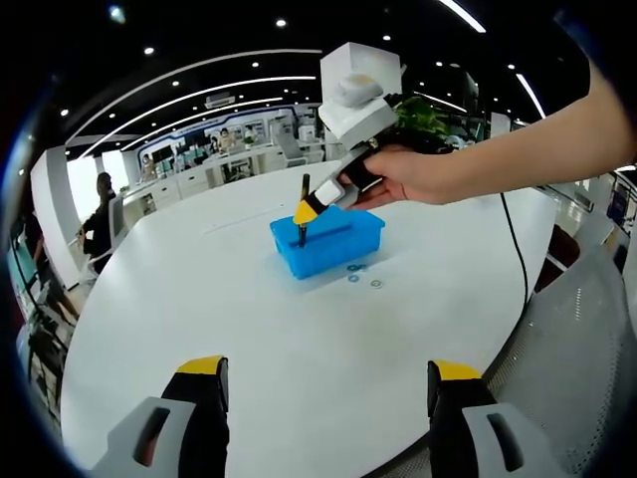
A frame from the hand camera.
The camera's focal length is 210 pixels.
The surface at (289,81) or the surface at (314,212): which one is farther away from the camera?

the surface at (289,81)

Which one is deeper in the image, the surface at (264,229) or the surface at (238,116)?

the surface at (238,116)

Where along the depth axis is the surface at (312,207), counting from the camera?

0.242 metres

